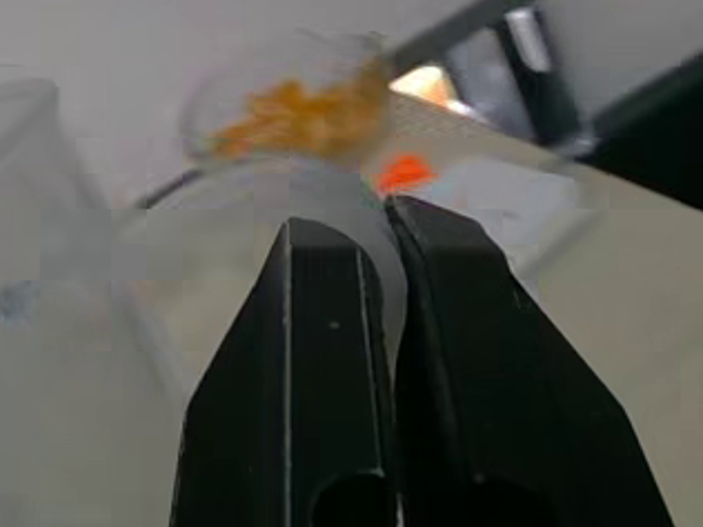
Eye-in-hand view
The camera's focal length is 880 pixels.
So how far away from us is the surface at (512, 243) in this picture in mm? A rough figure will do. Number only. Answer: 446
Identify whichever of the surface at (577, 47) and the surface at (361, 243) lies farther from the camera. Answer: surface at (577, 47)
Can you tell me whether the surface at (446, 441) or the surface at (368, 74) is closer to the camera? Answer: surface at (446, 441)
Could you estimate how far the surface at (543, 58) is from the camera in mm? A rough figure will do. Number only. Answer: 972
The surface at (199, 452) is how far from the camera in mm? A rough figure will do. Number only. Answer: 66
